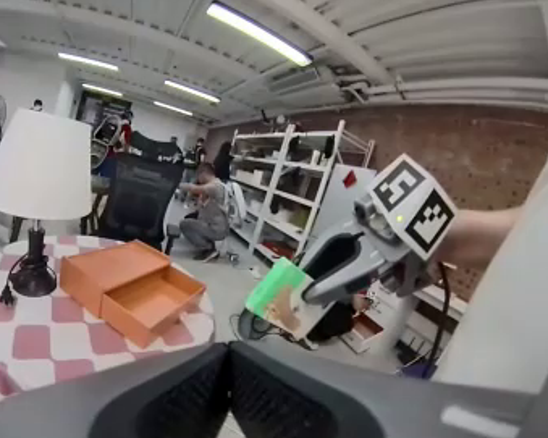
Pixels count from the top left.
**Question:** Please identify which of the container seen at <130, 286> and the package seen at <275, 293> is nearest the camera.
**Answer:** The package sits closer.

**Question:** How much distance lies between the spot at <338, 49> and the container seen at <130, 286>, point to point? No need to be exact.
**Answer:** Somewhere around 10 feet.

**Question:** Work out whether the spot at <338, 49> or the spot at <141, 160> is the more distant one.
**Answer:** The spot at <338, 49> lies farther out.

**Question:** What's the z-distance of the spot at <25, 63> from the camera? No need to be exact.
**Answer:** 9 feet.

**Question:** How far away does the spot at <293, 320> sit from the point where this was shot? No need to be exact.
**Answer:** That's 1 foot.

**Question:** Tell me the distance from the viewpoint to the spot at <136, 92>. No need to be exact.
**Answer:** Looks like 14 feet.

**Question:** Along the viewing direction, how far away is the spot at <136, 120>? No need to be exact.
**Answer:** 15 feet, roughly.

